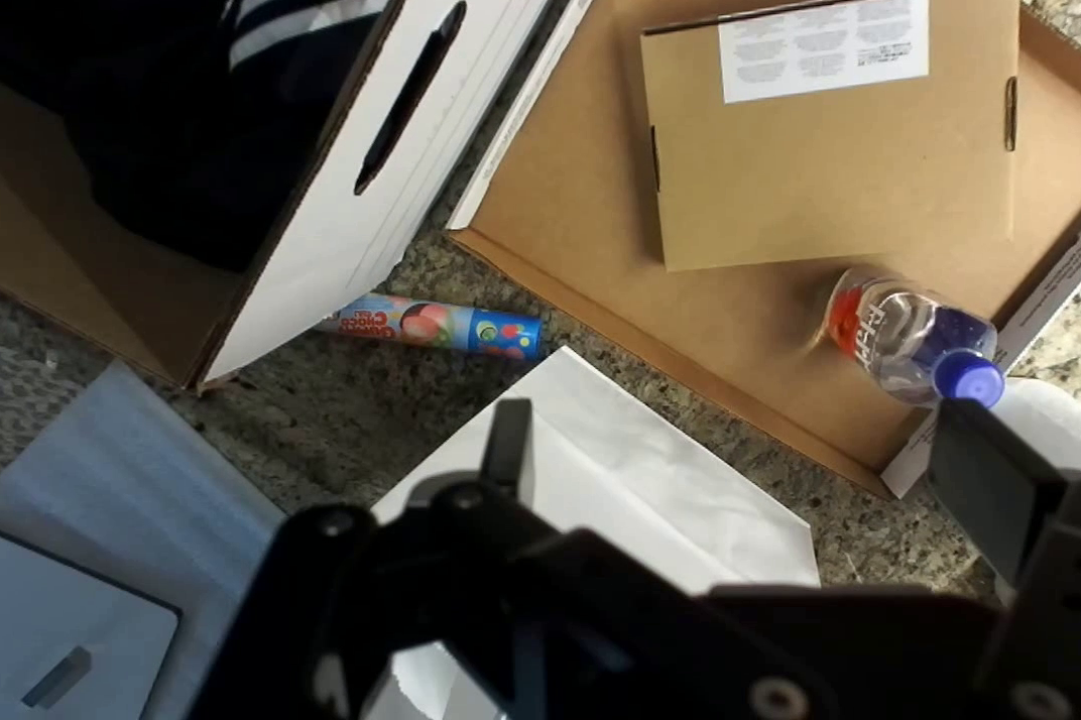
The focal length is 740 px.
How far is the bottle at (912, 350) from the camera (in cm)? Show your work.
Physical span ≈ 6.2 cm
Edges: (893, 396), (935, 300)
Span in pixels = √((935 − 893)² + (396 − 300)²) = 105 px
Depth = focal length × physical span / span in pixels = 740 × 6.2 / 105 = 43.7 cm
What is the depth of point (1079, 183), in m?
0.535
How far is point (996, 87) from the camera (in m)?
0.460
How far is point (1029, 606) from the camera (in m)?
0.085
